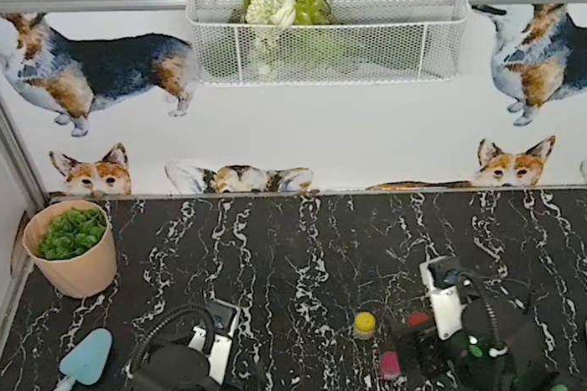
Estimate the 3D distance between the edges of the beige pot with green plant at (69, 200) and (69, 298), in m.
0.167
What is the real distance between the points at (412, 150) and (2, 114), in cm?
75.3
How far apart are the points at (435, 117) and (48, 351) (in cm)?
79.0
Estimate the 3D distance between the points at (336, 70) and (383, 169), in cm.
24.7
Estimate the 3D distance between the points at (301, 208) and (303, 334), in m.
0.289
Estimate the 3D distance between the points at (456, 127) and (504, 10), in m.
0.234
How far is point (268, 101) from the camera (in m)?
1.140
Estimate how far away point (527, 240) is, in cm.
116.5
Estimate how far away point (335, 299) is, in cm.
108.0
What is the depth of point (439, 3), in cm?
93.8
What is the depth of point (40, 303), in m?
1.075
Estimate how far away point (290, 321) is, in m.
1.055
